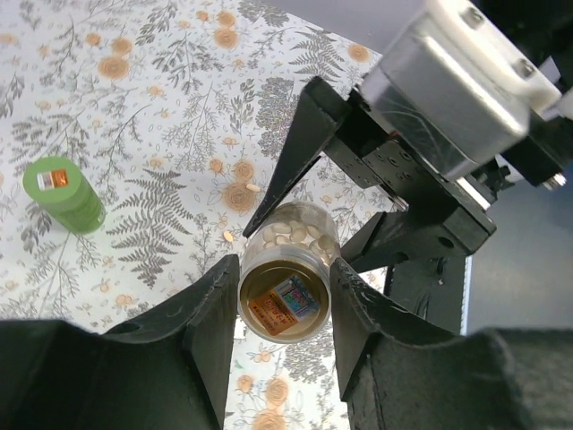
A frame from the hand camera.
[request] In this image, which is closer: the point at (507,158) or the point at (415,180)? Reply in plain English.
[reply] The point at (507,158) is closer to the camera.
[request] Which sits further from the lens, the point at (393,80) or the point at (34,153)? Reply in plain English.
[reply] The point at (34,153) is further away.
[request] Please estimate how far the point at (507,158) lies from the point at (273,195). (in cm) Reply in plain English.
[reply] That's roughly 13cm.
[request] Quick check: how far is the point at (517,317) from the point at (34,153) (cm)? Reply in plain English.
[reply] roughly 72cm
[request] Which one's nearer, the point at (273,195) or the point at (517,317)? Reply in plain English.
[reply] The closer one is the point at (273,195).
[request] So how far is the point at (171,116) from the point at (415,180) (cm)? Reply in plain English.
[reply] About 43cm, straight-line.
